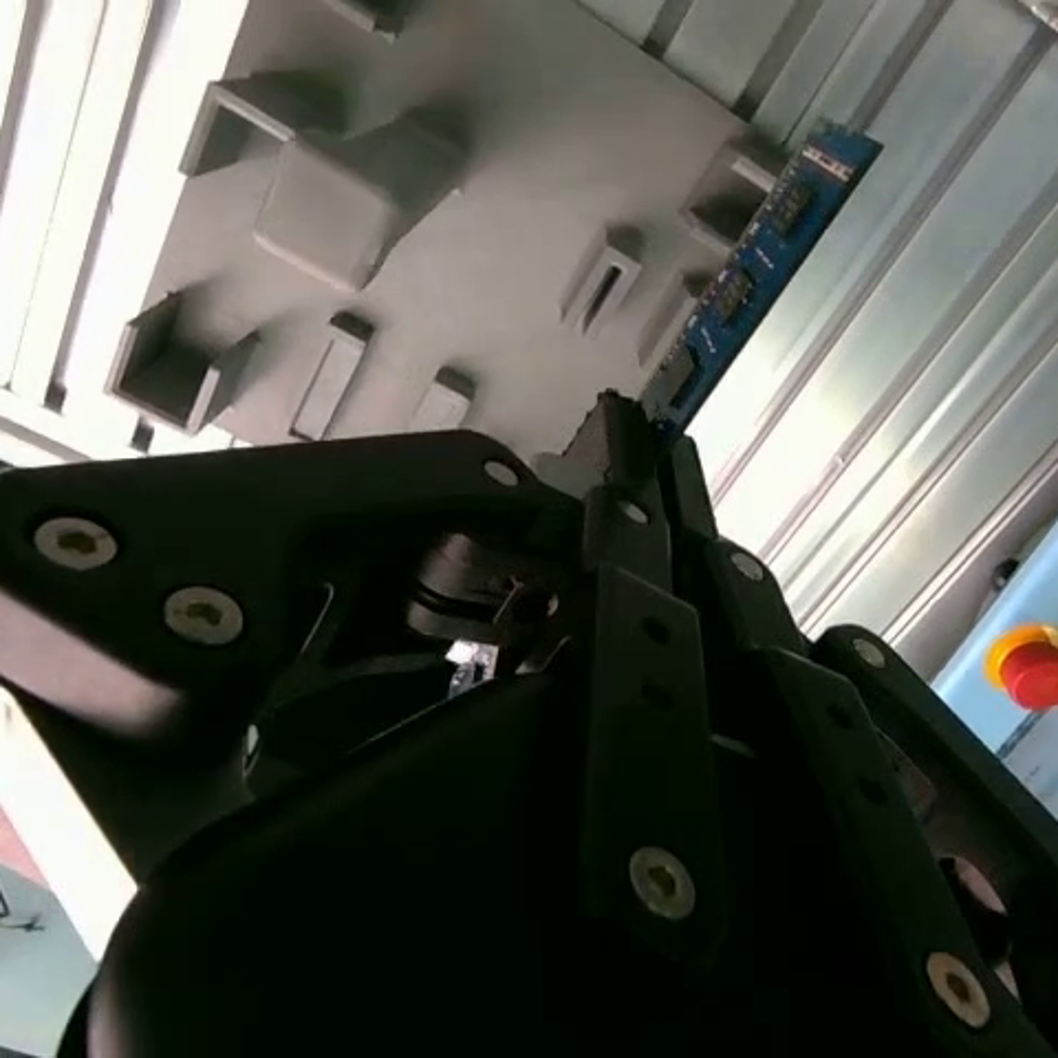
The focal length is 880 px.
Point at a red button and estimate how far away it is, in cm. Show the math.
Pixel: (1041, 677)
Endpoints: (1030, 645), (1050, 708)
Size in pixels = √((1050 − 1030)² + (708 − 645)²) = 66 px
Physical size ≈ 3.0 cm
Depth = focal length × physical size ÷ size in pixels = 880 × 3.0 ÷ 66 = 40.0 cm
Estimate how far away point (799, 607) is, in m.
0.426
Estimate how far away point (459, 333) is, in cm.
35.5
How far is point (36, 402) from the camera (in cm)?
38.3
